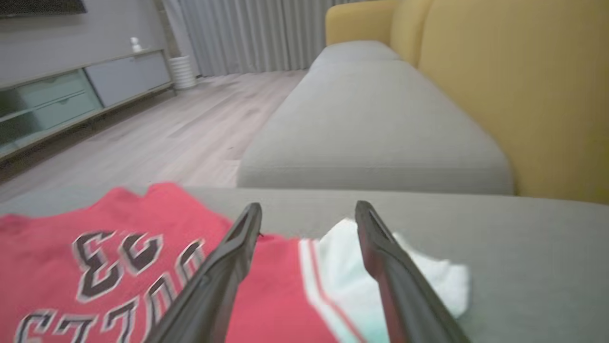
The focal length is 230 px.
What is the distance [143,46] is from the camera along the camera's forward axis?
250.1 centimetres

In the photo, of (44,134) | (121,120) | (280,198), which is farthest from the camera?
(121,120)

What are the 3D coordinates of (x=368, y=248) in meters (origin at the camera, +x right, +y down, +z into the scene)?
(0.023, 0.021, 0.085)

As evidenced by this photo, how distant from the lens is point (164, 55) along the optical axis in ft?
8.215

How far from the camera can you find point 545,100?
0.379m

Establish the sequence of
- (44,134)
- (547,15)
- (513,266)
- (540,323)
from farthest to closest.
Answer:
(44,134), (547,15), (513,266), (540,323)

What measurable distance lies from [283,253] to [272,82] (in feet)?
9.590

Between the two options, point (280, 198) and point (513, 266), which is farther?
point (280, 198)

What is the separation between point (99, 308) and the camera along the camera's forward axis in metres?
0.189

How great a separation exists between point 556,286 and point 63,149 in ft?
8.292

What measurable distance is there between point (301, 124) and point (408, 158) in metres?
0.261

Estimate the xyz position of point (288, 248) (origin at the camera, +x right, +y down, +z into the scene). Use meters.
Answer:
(-0.015, 0.052, 0.214)

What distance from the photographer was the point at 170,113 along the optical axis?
215.5 centimetres

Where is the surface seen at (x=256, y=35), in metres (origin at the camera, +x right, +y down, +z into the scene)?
(-0.657, -2.112, 3.142)

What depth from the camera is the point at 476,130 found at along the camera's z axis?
19.36 inches

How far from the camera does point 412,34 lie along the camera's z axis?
1279 mm

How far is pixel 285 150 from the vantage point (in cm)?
50.0

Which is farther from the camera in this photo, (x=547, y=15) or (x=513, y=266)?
(x=547, y=15)

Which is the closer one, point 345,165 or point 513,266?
point 513,266

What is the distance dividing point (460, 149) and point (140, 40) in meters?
3.287

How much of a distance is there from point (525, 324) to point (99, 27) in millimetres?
3206

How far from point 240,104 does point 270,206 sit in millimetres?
2057

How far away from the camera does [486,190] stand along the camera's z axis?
1.369ft
